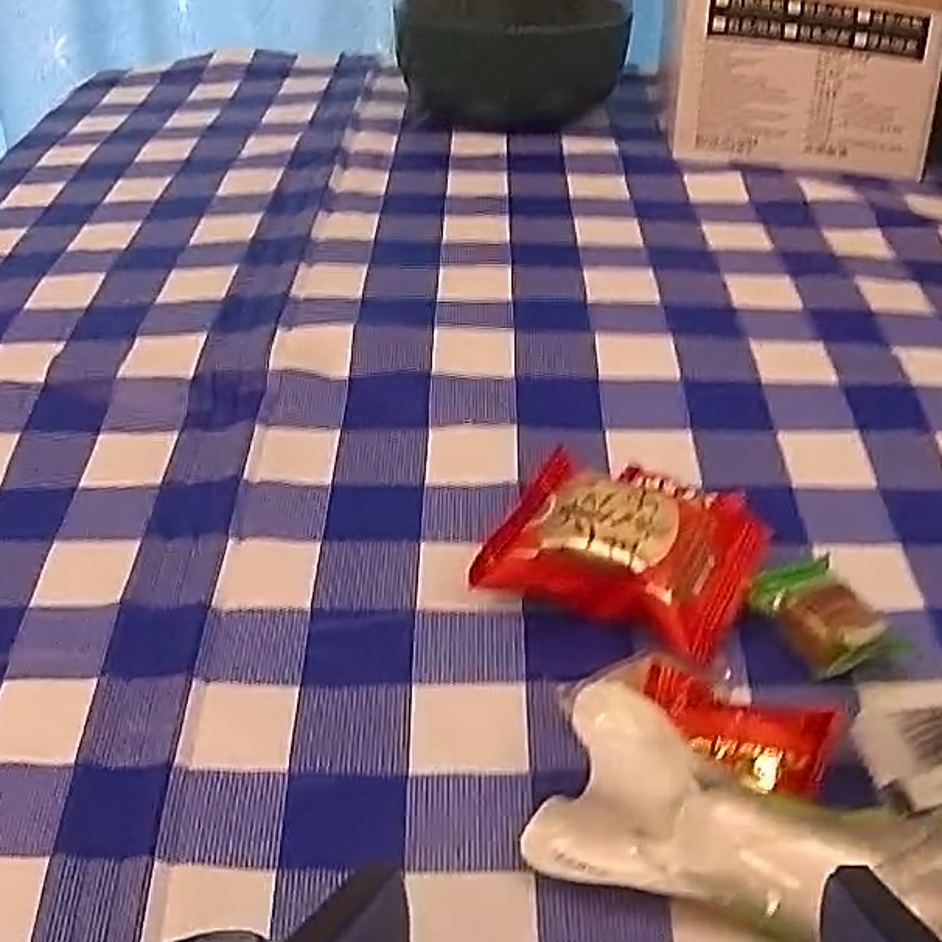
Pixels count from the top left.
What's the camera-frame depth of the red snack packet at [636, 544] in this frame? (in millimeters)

about 289 mm

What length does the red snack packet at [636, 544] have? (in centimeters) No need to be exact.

about 6 cm

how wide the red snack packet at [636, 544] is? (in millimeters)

about 40 mm

